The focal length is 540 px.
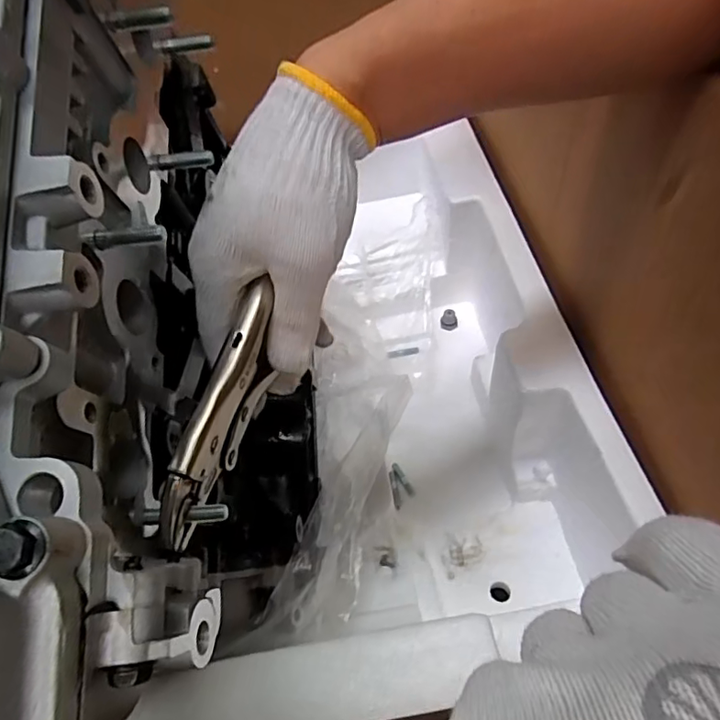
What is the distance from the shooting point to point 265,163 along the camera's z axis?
0.271 meters

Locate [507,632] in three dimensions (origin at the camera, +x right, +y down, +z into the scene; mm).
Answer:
(135, 248, 456)

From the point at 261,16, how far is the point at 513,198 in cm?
36.3

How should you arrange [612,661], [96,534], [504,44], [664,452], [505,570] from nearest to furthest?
1. [612,661]
2. [96,534]
3. [504,44]
4. [664,452]
5. [505,570]

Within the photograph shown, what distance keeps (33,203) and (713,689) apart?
8.58 inches

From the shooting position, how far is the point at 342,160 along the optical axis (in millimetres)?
284

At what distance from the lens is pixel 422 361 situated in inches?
28.57

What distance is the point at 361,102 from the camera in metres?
0.285

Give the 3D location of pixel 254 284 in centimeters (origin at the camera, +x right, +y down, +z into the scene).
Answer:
(-5.4, -3.7, 29.6)

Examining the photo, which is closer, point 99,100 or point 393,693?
point 99,100

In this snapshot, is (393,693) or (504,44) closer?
(504,44)

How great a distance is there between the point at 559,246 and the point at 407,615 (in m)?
0.378

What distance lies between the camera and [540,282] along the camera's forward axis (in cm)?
55.3

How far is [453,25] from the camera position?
0.920ft

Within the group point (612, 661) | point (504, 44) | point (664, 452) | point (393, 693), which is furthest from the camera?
point (664, 452)

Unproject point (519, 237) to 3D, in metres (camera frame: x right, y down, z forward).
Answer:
(0.177, -0.129, 0.599)

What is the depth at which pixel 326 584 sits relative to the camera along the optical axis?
1.412 feet

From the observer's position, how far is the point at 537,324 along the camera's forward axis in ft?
1.714

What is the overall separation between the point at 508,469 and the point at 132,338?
0.448 meters

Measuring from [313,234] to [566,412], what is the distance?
318mm

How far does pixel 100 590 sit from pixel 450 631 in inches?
10.93

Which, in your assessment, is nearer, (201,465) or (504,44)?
(201,465)

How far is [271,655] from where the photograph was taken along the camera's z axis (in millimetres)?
349
